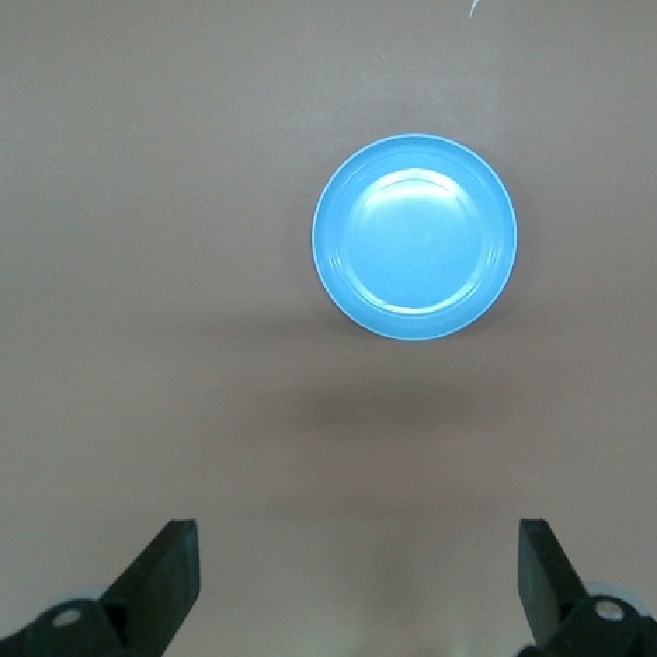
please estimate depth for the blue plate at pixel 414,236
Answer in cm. 53.9 cm
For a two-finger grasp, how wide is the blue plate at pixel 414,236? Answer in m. 0.199 m
